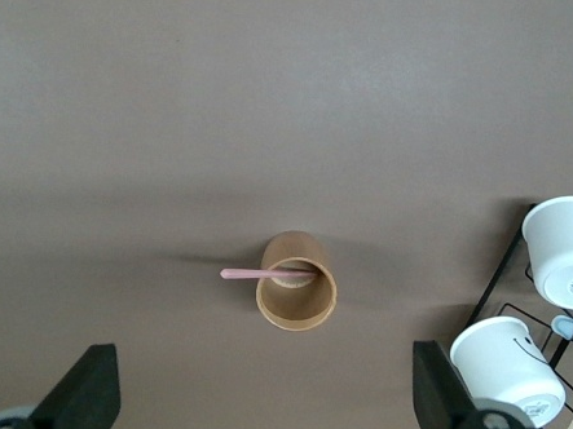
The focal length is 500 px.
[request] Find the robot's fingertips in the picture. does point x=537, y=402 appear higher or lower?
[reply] Lower
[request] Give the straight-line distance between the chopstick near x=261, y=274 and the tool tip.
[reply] Around 33.5 cm
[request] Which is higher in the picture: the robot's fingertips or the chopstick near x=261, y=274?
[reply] The chopstick near x=261, y=274
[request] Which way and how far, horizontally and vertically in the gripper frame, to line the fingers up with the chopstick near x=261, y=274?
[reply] Left: 2.4 cm, down: 8.5 cm
